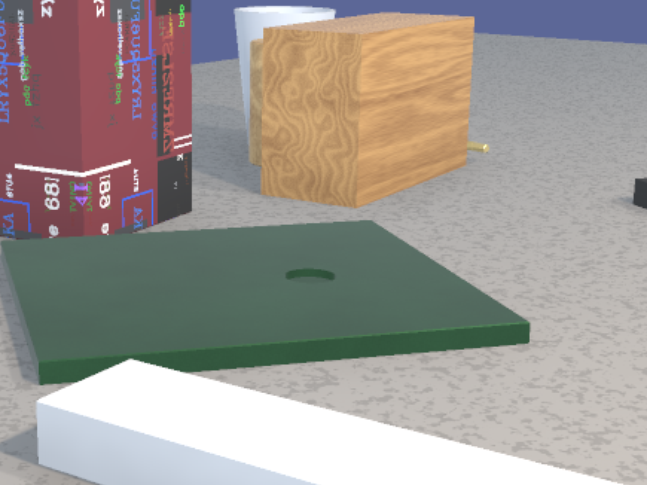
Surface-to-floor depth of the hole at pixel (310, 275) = 0.004 metres
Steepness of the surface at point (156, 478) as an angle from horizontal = 90°
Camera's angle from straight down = 76°
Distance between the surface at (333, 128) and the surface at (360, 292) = 0.197 metres
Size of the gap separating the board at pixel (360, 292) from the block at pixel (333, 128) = 0.062 metres
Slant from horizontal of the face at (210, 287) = 0°
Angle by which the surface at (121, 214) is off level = 90°
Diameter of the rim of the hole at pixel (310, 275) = 0.022 metres
